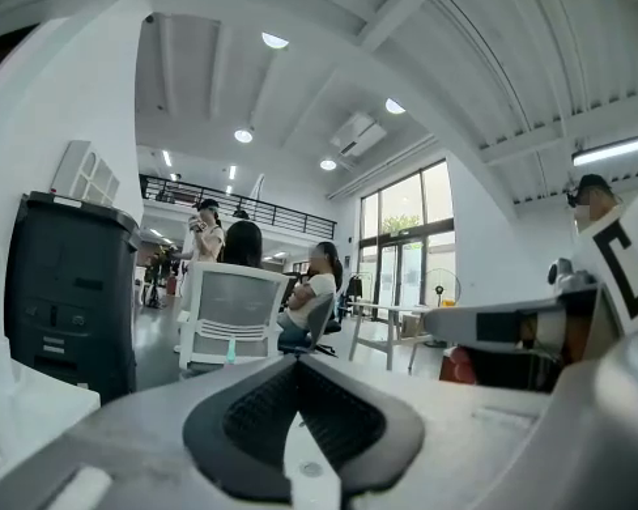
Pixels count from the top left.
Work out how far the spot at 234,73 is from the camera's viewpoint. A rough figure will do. The camera is 131 in from the spot at 234,73.
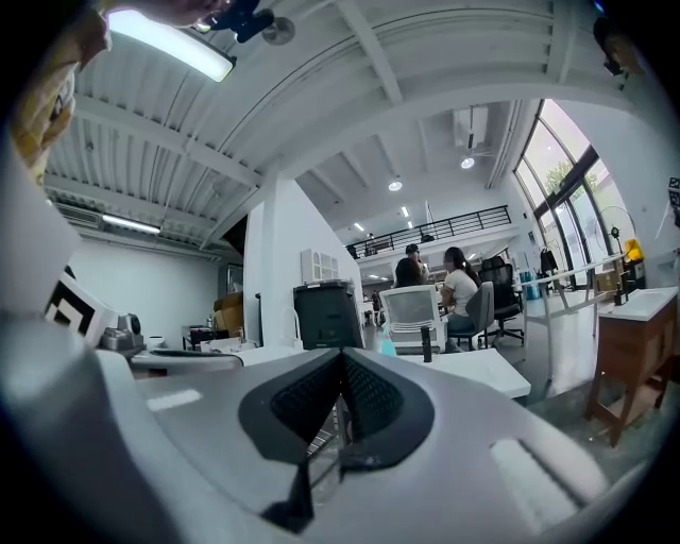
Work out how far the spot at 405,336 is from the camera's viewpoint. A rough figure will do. The camera is 47 in from the spot at 405,336.
